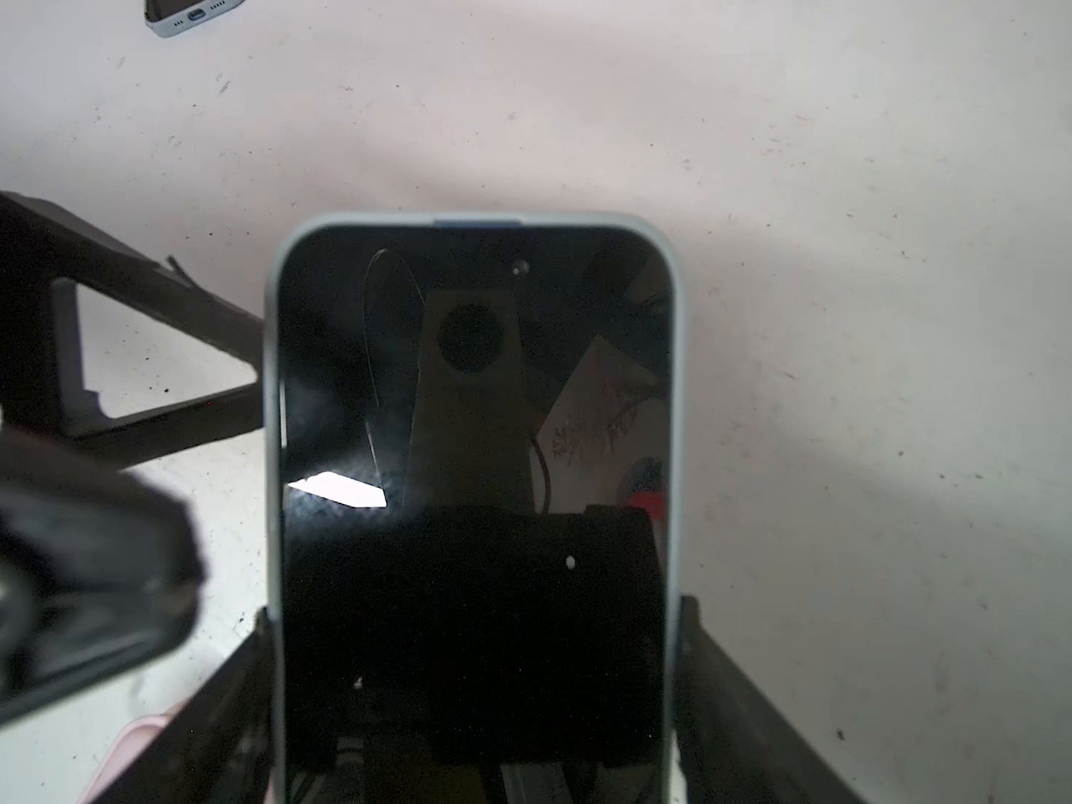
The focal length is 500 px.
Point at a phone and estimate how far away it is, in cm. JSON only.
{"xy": [462, 365], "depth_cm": 9.0}
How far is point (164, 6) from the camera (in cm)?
33.5
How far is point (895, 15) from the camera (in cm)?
23.1
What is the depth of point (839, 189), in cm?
21.2
